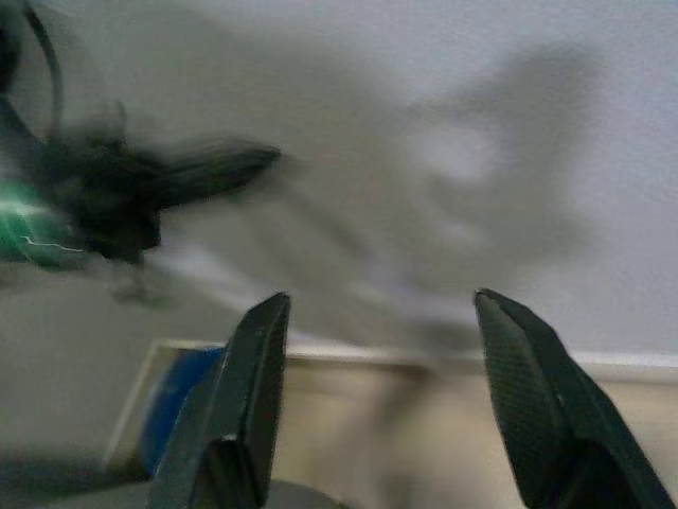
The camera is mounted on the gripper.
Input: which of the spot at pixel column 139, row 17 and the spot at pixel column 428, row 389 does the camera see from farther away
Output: I'd go with the spot at pixel column 428, row 389.
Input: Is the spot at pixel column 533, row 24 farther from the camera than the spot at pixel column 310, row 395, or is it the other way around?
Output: I think the spot at pixel column 310, row 395.
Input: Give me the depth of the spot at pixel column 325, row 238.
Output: 410mm or so.
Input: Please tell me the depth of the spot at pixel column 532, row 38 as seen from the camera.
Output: That's 233mm.
